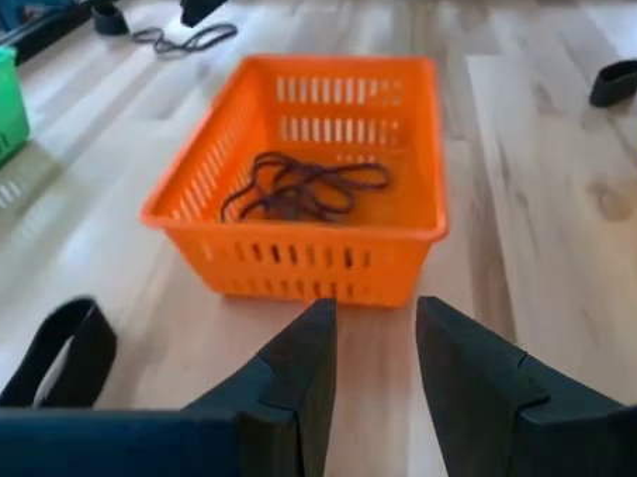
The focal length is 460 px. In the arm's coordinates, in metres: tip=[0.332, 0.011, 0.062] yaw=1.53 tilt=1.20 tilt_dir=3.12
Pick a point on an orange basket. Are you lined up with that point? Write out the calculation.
Orange basket: at (310, 182)
Going straight down, the gripper lands at: (379, 453)
Offset right in the image ≈ -0.031 m
Offset up in the image ≈ 0.151 m
Image right, in the arm's axes = (cos(yaw), sin(yaw)) = (cos(1.53), sin(1.53)) = (0.041, 0.999)
Image up, in the arm's axes = (-sin(yaw), cos(yaw)) = (-0.999, 0.041)
Move = offset right · image right + offset up · image up = -0.031 · (0.041, 0.999) + 0.151 · (-0.999, 0.041) = (-0.152, -0.025) m
Goal = tip + move = (0.332, 0.011) + (-0.152, -0.025) = (0.180, -0.014) m
Distance to move = √((-0.152)² + (-0.025)²) = 0.154 m
Lined up (within 0.02 m)? 0.154 ≥ 0.02, so no
